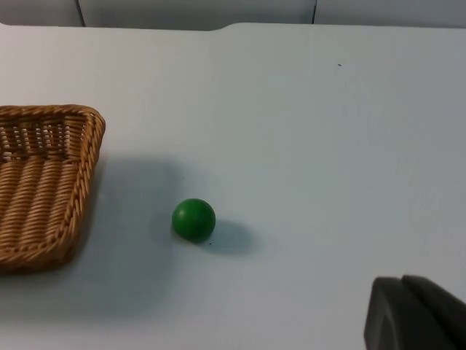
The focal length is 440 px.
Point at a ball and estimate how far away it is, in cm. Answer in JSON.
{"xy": [194, 219], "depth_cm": 43.1}
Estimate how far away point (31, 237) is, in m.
0.452
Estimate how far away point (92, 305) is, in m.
0.411
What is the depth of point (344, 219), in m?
0.478
